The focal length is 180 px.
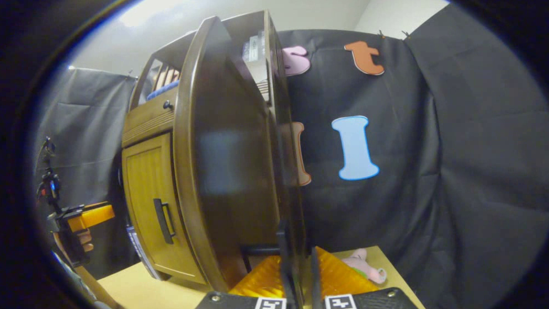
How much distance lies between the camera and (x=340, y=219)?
0.67m

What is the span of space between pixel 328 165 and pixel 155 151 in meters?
0.63

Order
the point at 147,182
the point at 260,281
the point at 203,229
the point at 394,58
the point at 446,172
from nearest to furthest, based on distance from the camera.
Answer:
the point at 260,281, the point at 203,229, the point at 147,182, the point at 446,172, the point at 394,58

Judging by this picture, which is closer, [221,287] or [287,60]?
[221,287]

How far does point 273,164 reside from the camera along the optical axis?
346 millimetres

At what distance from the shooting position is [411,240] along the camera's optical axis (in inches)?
23.02

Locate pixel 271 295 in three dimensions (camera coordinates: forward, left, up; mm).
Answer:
(63, 5, -80)

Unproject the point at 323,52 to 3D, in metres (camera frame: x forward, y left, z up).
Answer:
(0.780, -0.230, 0.628)

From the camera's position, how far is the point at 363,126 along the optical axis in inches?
27.22

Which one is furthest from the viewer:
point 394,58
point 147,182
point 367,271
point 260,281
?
point 394,58

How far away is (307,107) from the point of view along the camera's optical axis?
29.68 inches

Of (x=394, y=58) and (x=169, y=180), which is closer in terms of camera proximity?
(x=169, y=180)

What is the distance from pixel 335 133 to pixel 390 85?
429 millimetres

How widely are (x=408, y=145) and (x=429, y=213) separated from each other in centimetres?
41.6

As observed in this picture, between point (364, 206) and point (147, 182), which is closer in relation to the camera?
point (147, 182)

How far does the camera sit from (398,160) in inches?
25.14

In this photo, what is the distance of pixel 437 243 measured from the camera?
50.8 centimetres

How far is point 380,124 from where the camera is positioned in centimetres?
67.5

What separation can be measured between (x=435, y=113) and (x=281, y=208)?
894mm

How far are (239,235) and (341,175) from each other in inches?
24.70

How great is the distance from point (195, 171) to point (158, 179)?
16.46 inches

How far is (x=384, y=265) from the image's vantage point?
0.41 m

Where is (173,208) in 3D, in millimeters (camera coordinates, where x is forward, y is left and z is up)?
(393, 271, -149)
